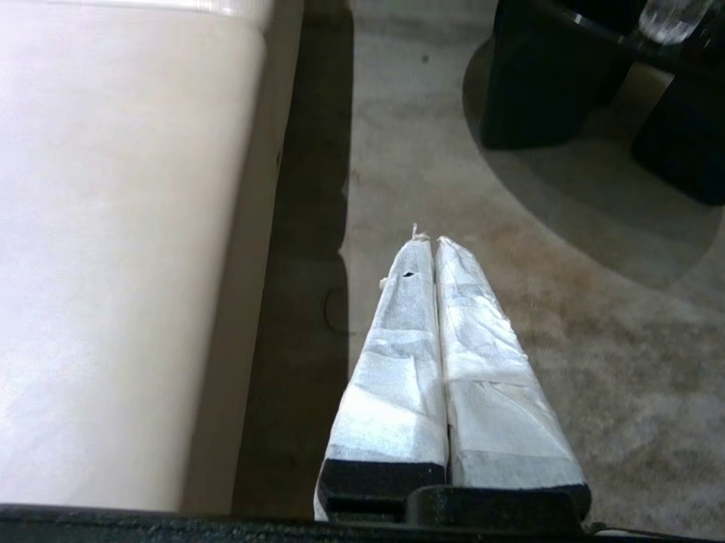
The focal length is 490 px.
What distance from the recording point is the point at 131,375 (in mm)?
296

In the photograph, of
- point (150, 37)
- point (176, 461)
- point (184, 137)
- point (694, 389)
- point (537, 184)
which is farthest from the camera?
point (537, 184)

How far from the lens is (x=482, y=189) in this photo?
1017 mm

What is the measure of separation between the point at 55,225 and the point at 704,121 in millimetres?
1111

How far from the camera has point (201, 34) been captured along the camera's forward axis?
52.3cm

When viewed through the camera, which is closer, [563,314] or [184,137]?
[184,137]

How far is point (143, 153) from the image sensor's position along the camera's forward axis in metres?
0.40

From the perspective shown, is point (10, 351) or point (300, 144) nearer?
point (10, 351)

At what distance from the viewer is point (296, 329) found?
31.66 inches

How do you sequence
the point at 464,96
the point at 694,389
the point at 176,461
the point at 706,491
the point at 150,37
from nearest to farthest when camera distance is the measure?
the point at 176,461 → the point at 150,37 → the point at 706,491 → the point at 694,389 → the point at 464,96

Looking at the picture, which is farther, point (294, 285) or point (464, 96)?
point (464, 96)

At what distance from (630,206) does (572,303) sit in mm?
318

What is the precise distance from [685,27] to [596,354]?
50.0cm

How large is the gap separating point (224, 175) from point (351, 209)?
22.20 inches

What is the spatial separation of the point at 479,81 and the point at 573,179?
1.230 ft

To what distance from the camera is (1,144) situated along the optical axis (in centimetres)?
38.6

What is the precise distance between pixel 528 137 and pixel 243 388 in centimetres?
84.5

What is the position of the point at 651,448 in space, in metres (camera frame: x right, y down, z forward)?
(0.446, 0.274, 0.724)

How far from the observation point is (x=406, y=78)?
122.4cm

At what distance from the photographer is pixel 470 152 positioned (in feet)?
3.54

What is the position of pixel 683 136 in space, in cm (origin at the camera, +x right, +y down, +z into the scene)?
(67.4, -28.5, 99.3)

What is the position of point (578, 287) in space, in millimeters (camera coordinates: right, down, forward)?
(403, 31, 888)

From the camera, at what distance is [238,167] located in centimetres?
41.9
